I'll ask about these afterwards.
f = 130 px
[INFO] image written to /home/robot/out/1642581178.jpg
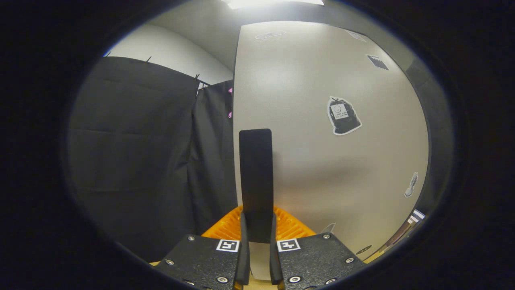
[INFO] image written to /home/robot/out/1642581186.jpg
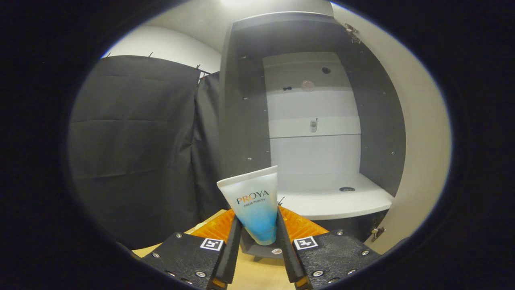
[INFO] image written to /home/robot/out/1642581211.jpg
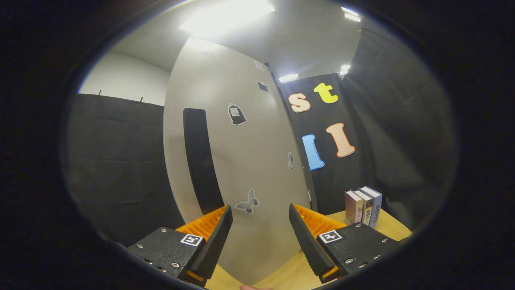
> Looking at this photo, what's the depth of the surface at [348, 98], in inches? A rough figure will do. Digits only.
38
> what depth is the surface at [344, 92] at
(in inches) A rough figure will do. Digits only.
39
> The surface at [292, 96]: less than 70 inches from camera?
Yes.
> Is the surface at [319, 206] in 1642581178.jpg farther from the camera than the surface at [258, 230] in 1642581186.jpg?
Yes.
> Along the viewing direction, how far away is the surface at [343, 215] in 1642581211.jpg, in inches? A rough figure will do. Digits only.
21
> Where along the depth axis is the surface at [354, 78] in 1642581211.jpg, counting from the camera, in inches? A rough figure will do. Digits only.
31
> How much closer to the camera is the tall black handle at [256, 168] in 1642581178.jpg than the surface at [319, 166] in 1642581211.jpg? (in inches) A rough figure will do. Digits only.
34
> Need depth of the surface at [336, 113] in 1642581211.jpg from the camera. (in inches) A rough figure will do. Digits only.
39
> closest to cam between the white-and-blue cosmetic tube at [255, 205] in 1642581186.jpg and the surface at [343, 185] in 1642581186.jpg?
white-and-blue cosmetic tube at [255, 205] in 1642581186.jpg
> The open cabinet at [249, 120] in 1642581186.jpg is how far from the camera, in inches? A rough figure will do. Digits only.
13
